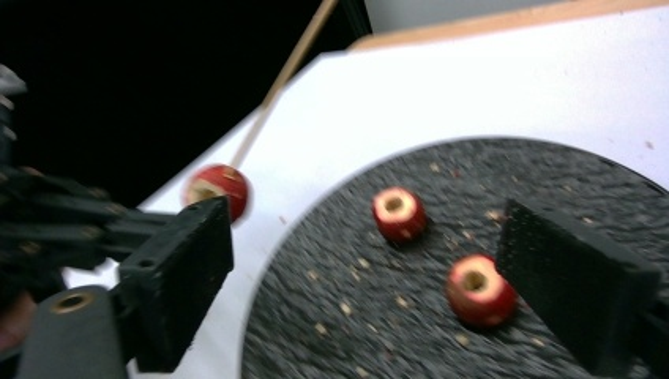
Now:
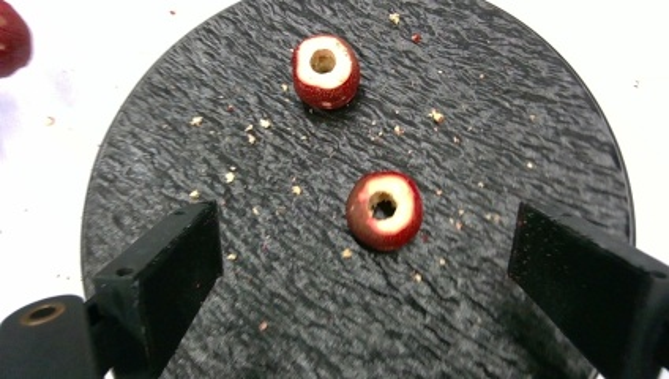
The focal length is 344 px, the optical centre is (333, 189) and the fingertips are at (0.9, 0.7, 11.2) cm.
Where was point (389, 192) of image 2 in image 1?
[475, 269]
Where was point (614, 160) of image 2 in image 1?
[654, 190]
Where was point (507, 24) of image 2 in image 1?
[515, 142]
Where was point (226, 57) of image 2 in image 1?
[326, 232]
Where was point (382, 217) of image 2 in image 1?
[476, 289]
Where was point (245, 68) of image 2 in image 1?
[341, 234]
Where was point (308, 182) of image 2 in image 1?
[409, 294]
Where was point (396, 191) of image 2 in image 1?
[480, 267]
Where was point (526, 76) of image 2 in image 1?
[548, 166]
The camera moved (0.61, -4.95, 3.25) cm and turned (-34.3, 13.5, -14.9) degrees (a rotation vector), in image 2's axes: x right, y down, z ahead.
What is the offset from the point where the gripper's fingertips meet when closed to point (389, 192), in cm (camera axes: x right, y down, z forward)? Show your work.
Match in image 1: (475, 269)
Lens distortion: small
Corrected for the turn = (475, 269) rotated by (34.3, -13.5, 14.9) degrees = (391, 82)
Shift in y = 82 - 192 = -110 px
Pixels from centre = 82 - 189 = -107 px
Depth = (focal length * move down - pixels from centre * move ahead) / shift = (344 * (-4.95) - (-107) * 3.25) / (-110) = (-1702.8 - (-347.75)) / (-110) = -1355.05 / (-110) = 12.3 cm
Right of the camera = (x - centre x) * depth / focal length = (389 - 333) * 12.3 / 344 = 2.0 cm
Down from the camera = (y - centre y) * depth / focal length = (192 - 189) * 12.3 / 344 = 0.1 cm
Offset = (right, down, depth) - fingertips = (2.0, 0.1, 12.3) - (0.9, 0.7, 11.2) = (1.1, -0.6, 1.1) cm
Between the fingers? maybe
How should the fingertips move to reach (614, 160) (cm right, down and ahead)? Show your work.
Match in image 1: (654, 190)
Lens distortion: small
Corrected for the turn = (654, 190) rotated by (34.3, -13.5, 14.9) degrees = (568, 55)
Shift in y = 55 - 160 = -105 px
Pixels from centre = 55 - 189 = -134 px
Depth = (focal length * move down - pixels from centre * move ahead) / shift = (344 * (-4.95) - (-134) * 3.25) / (-105) = (-1702.8 - (-435.5)) / (-105) = -1267.3 / (-105) = 12.1 cm
Right of the camera = (x - centre x) * depth / focal length = (614 - 333) * 12.1 / 344 = 9.9 cm
Down from the camera = (y - centre y) * depth / focal length = (160 - 189) * 12.1 / 344 = -1.0 cm
Offset = (right, down, depth) - fingertips = (9.9, -1.0, 12.1) - (0.9, 0.7, 11.2) = (9.0, -1.7, 0.9) cm
Between the fingers? no
